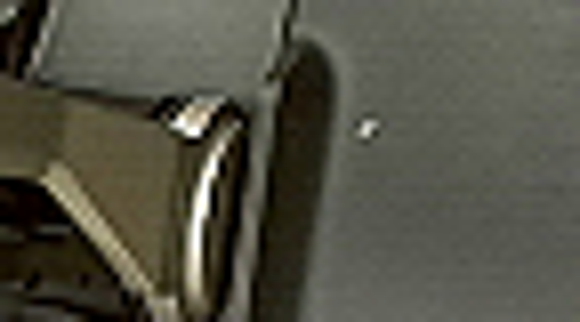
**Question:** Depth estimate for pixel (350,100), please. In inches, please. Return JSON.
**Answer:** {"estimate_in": 16.4}

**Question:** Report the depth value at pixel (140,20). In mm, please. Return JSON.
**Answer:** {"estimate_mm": 489}

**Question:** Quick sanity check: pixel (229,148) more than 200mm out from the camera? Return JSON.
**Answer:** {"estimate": true}

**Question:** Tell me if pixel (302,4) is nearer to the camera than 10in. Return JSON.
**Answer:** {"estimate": false}

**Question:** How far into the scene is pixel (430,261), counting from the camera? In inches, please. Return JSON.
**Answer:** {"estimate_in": 15.4}

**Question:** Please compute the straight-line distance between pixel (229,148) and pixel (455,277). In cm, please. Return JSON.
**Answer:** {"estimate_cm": 13.8}

